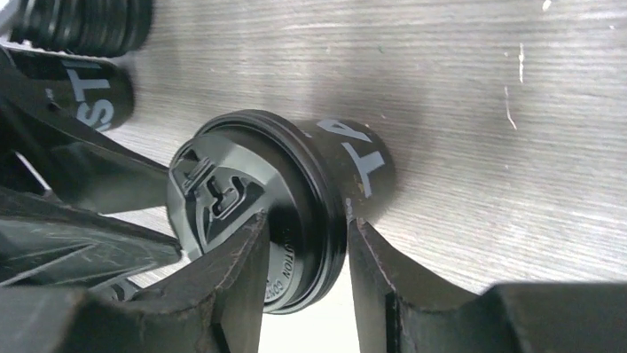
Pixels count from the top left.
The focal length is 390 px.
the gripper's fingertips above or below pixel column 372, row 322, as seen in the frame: above
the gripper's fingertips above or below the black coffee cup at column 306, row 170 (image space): below
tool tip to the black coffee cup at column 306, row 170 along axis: 0.9 cm
